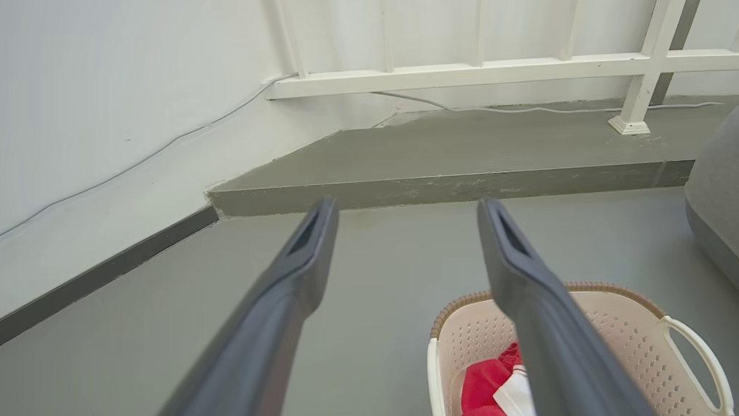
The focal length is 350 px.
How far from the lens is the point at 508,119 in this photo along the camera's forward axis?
0.903m

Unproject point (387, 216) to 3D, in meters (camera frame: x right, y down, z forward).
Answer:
(0.040, 0.017, 0.779)

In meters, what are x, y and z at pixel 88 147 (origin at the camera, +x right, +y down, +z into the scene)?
(-0.476, -0.103, 0.608)

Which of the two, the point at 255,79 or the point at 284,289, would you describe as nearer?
the point at 284,289

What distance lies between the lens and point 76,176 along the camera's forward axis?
2.021 feet

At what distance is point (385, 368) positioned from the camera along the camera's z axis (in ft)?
1.749

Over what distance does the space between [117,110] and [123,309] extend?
36.0 centimetres

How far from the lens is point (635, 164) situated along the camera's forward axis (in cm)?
70.5

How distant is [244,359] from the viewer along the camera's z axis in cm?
6.5

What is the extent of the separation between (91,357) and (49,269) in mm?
186

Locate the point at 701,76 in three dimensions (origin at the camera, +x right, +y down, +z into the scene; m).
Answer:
(0.928, -0.367, 0.873)

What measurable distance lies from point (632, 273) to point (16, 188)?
1.037 metres

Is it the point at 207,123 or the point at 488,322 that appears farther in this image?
the point at 207,123

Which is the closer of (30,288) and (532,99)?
(30,288)

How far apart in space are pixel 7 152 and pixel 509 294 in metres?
0.747

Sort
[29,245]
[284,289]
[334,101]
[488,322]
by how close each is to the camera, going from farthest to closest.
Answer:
[334,101] → [29,245] → [488,322] → [284,289]

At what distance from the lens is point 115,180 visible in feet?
2.164

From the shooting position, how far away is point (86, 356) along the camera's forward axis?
0.609 m

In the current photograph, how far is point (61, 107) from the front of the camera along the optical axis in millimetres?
559

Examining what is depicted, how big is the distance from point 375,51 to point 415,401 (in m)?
0.776

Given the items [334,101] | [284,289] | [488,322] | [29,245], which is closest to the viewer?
[284,289]

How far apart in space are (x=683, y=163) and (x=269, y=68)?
92.1 cm

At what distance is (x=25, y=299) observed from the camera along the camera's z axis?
648 mm
